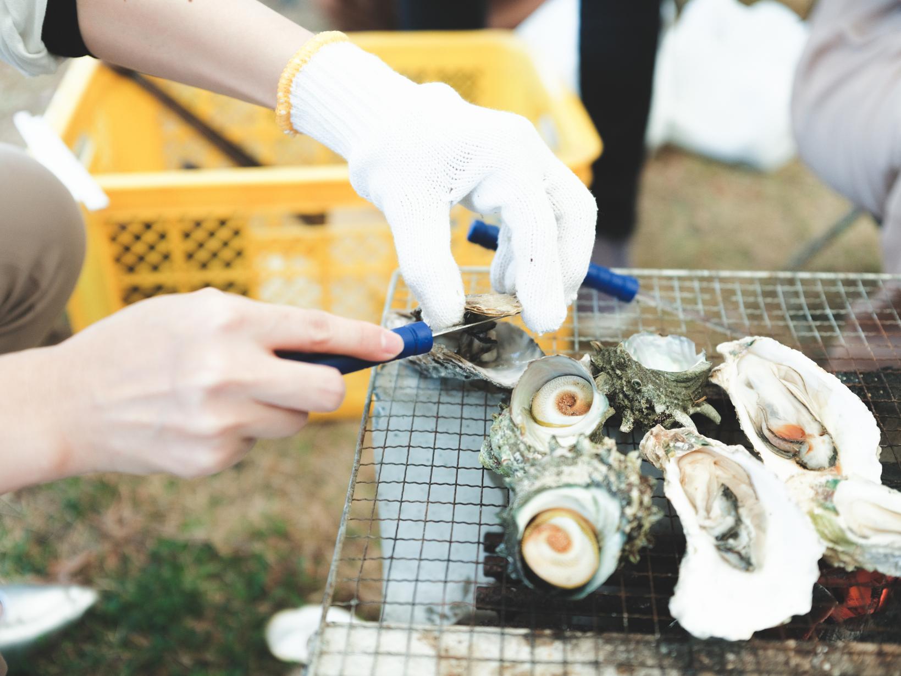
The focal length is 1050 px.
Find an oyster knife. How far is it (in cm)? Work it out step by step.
Pixel: (405, 331)
Opposite edges: (277, 355), (496, 321)
Size in pixels = √((496 - 277)² + (355 - 321)²) = 222 px
Physical size ≈ 10.9 cm
Depth = focal length × physical size / size in pixels = 1050 × 10.9 / 222 = 51.6 cm
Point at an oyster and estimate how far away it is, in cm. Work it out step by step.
Pixel: (733, 537)
Opposite edges: (686, 429), (771, 626)
Size in pixels = √((771 - 686)² + (626 - 429)²) = 215 px
Physical size ≈ 9.8 cm
Depth = focal length × physical size / size in pixels = 1050 × 9.8 / 215 = 47.9 cm
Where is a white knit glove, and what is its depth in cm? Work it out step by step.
Pixel: (444, 174)
Opposite edges: (296, 58), (576, 287)
Size in pixels = √((576 - 296)² + (287 - 58)²) = 362 px
Physical size ≈ 19.8 cm
Depth = focal length × physical size / size in pixels = 1050 × 19.8 / 362 = 57.4 cm
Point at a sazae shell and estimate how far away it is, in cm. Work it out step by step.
Pixel: (576, 516)
Opposite edges: (517, 578), (636, 454)
Size in pixels = √((636 - 517)² + (578 - 454)²) = 172 px
Physical size ≈ 7.8 cm
Depth = focal length × physical size / size in pixels = 1050 × 7.8 / 172 = 47.6 cm
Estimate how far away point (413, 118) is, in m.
0.571
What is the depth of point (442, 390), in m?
0.616
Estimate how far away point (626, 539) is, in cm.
47.3
